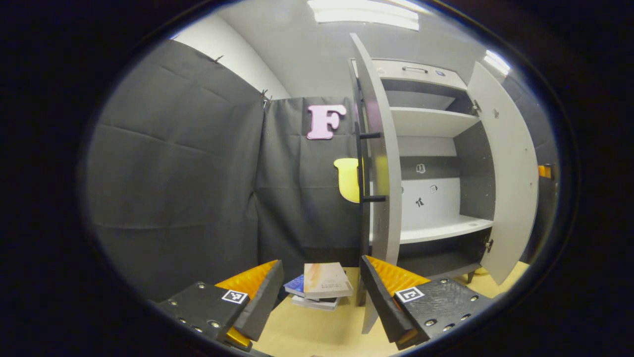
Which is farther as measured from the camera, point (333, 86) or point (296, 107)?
point (333, 86)

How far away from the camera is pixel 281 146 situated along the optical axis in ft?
3.551

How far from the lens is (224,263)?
66.2cm

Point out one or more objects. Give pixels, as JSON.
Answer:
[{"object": "counter", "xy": [317, 332]}]

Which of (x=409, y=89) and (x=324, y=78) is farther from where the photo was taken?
(x=324, y=78)

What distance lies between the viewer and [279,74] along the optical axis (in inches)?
82.13

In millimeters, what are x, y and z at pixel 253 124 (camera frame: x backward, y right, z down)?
(-1030, -474, -476)

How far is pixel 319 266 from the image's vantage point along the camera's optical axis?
0.713 metres

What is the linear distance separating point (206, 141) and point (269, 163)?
483mm

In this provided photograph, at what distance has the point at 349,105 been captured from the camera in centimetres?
112.7

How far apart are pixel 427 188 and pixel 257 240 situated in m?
1.085

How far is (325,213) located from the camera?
0.958m

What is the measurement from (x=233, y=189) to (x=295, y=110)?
32.56 inches

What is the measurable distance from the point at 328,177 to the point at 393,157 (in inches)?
32.09

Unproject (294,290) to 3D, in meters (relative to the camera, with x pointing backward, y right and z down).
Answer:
(-0.535, -0.103, 0.548)

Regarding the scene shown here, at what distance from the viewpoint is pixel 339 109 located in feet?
3.627

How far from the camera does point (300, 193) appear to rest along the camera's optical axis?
100.5cm

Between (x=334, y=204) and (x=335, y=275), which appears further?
(x=334, y=204)
